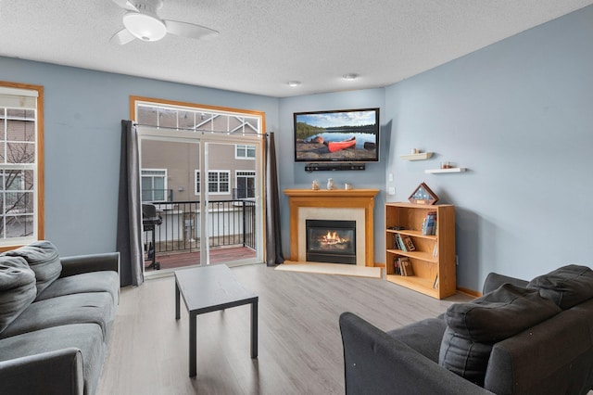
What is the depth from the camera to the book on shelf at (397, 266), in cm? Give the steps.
Opposite edges: (396, 257), (398, 274)
Physical size parallel to the image plane ≈ 25.3 cm
Size in pixels = √((398 − 396)² + (274 − 257)²) = 17 px
Focal length ≈ 280 px
Depth = focal length × physical size ÷ size in pixels = 280 × 25.3 ÷ 17 = 416.7 cm
